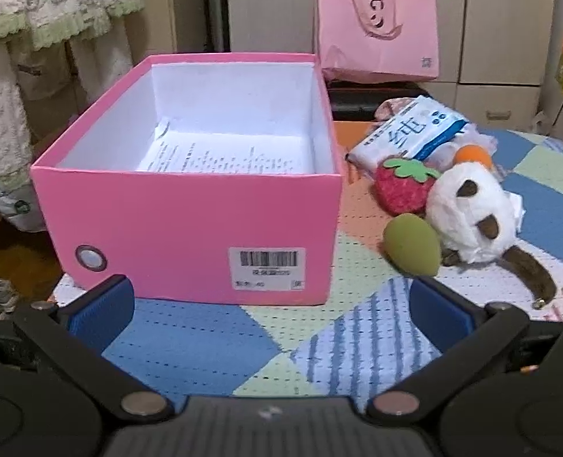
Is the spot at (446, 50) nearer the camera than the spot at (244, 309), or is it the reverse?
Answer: the spot at (244, 309)
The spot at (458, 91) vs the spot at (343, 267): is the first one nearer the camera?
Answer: no
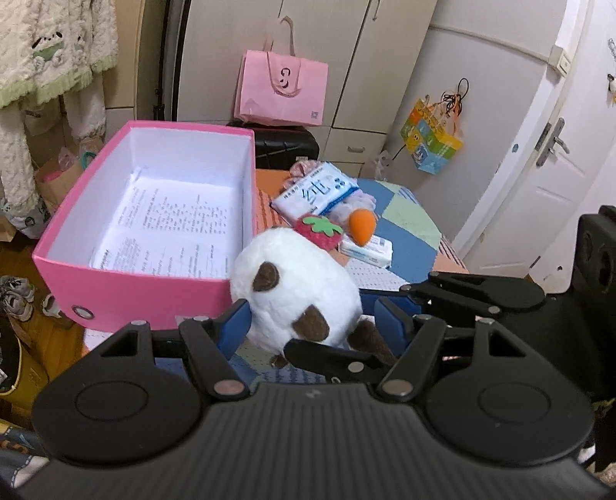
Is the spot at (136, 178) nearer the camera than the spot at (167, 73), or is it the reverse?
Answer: the spot at (136, 178)
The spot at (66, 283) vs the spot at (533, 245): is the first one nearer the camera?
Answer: yes
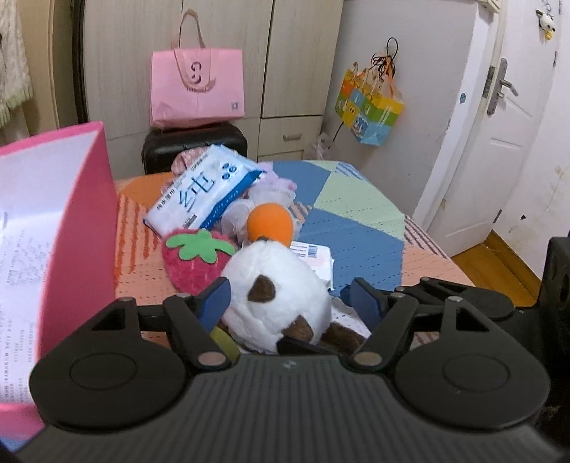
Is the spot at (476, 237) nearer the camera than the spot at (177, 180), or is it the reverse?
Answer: the spot at (177, 180)
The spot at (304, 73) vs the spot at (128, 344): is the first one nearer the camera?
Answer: no
